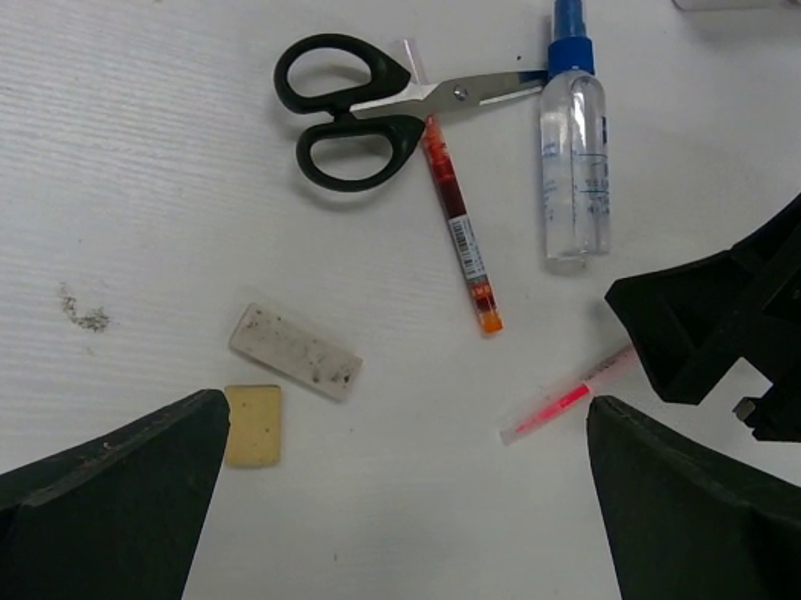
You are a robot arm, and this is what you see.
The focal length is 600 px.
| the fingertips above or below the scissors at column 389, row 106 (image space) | Below |
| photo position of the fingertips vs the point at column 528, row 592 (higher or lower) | Higher |
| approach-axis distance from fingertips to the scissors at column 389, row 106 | 6.3 in |
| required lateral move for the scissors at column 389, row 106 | Left |
